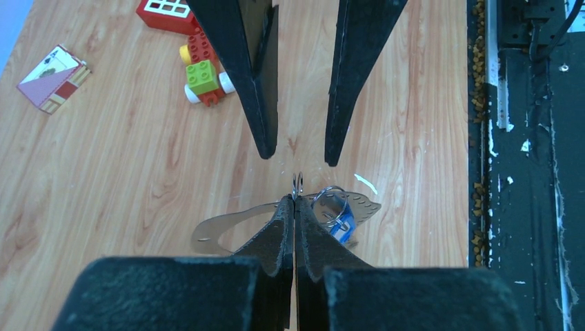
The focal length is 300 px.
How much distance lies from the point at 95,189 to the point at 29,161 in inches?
4.97

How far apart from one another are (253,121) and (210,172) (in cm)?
27.7

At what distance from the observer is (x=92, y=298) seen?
0.03m

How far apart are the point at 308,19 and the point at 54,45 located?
1.367ft

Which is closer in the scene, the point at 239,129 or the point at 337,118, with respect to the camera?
the point at 337,118

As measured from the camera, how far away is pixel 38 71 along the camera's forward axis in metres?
0.44

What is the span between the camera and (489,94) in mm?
352

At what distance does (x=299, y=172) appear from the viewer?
1.181ft

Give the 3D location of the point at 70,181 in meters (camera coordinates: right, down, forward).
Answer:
(-0.314, 0.018, 0.406)

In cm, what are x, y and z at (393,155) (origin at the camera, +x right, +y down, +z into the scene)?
(11.2, -1.5, 34.9)

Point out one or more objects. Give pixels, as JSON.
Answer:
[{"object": "keyring", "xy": [298, 182]}]

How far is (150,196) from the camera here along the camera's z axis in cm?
38.2

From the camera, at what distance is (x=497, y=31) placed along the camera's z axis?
0.37 m

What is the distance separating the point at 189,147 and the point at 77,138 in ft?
0.58

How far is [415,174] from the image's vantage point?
1.113 ft

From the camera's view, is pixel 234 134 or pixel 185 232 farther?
pixel 234 134

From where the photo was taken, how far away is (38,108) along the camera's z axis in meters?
0.42

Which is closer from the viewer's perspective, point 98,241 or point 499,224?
point 499,224
